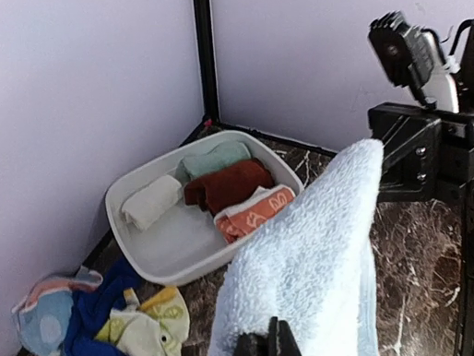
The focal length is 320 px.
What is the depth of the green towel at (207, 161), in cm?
71.3
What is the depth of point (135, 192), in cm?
63.6
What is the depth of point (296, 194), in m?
0.62
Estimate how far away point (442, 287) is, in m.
0.51
